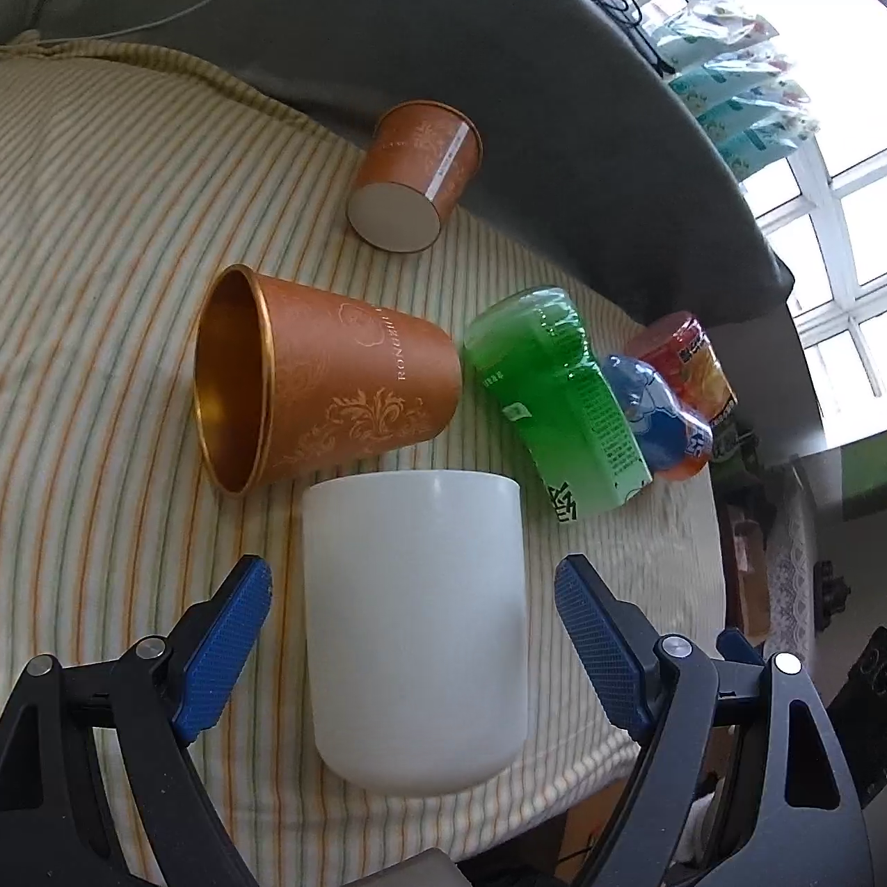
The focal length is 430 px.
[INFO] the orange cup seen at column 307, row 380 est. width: 58 millimeters
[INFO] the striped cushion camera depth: 165 millimeters
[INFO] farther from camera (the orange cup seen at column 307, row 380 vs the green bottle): the green bottle
